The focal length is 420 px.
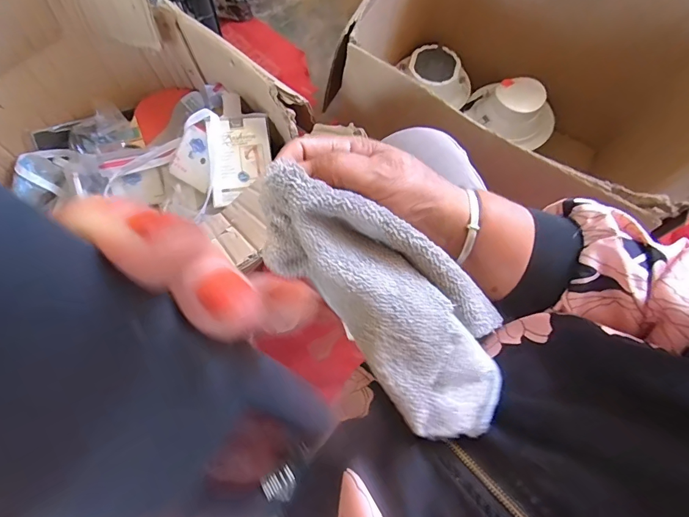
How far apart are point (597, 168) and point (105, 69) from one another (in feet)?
3.662

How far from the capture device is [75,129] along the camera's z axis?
0.708 metres

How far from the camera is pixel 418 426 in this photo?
0.243m

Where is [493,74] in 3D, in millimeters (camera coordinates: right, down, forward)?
(367, -460, 1066)

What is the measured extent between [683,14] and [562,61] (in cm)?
23.6

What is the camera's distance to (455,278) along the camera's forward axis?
0.893 ft

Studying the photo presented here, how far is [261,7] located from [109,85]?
0.608 meters

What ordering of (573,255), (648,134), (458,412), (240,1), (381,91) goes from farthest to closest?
(240,1), (648,134), (381,91), (573,255), (458,412)

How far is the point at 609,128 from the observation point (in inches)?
38.56

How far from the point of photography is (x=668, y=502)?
0.155 meters

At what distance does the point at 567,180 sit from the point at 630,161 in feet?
2.006

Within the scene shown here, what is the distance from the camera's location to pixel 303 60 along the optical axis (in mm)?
1062

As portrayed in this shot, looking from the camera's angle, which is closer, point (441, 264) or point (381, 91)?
point (441, 264)

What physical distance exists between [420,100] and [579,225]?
0.346 meters

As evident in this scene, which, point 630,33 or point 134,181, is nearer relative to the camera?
point 134,181

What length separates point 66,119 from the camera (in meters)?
0.714

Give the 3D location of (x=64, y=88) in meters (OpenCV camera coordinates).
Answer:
(-0.486, -0.294, 0.685)

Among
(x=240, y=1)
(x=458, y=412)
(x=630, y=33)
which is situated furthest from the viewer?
(x=240, y=1)

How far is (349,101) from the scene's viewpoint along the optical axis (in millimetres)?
674

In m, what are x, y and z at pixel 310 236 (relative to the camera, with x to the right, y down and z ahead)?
(-0.020, -0.013, 0.240)

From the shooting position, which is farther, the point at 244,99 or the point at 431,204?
the point at 244,99

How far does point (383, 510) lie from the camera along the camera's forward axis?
0.220 meters

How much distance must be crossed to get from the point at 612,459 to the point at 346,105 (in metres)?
0.618
